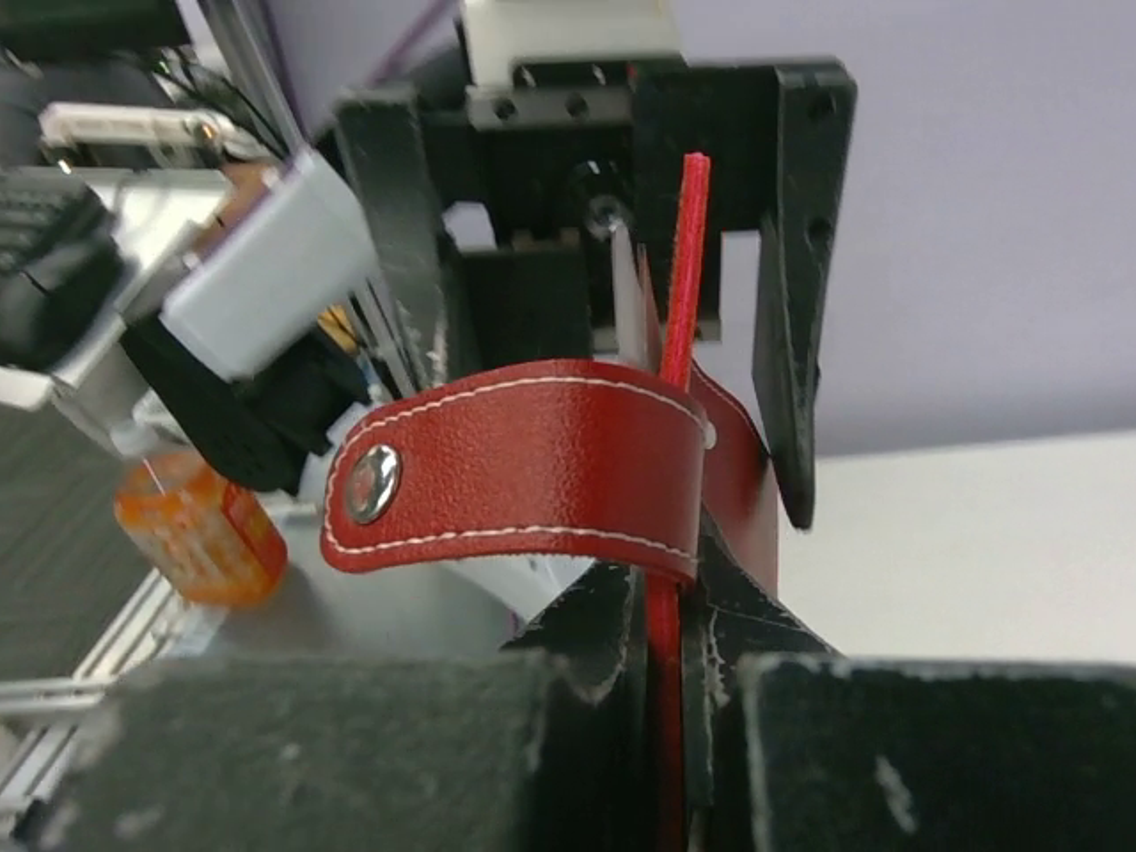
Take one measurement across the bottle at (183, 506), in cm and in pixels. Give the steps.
Real size: about 20.4 cm
Edges: (115, 429), (264, 598)
Apparent size = sqrt((264 - 115)^2 + (598 - 429)^2) = 225 px
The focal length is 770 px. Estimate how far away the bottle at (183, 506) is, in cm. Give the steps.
Distance = focal length * real size / apparent size = 770 * 20.4 / 225 = 69.8 cm
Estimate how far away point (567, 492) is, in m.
0.083
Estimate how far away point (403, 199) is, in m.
0.198
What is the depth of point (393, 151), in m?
0.193
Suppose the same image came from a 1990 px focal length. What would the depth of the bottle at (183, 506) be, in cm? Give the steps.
Distance = focal length * real size / apparent size = 1990 * 20.4 / 225 = 180.4 cm
